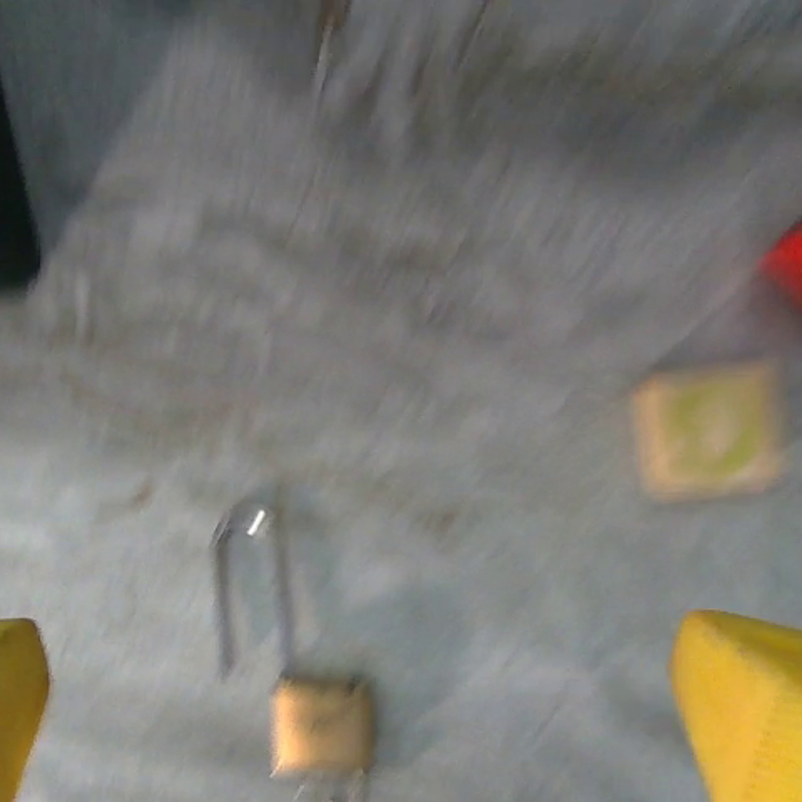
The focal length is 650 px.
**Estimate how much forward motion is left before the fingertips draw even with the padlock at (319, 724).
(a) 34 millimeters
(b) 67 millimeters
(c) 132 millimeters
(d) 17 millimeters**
(b) 67 millimeters

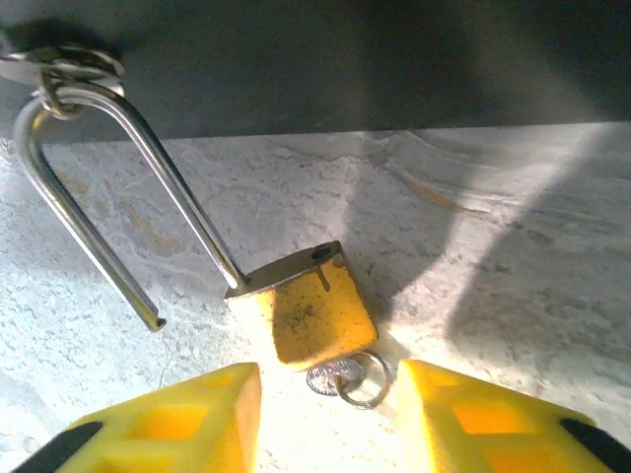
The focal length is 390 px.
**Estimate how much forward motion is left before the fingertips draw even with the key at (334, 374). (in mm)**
12 millimeters.

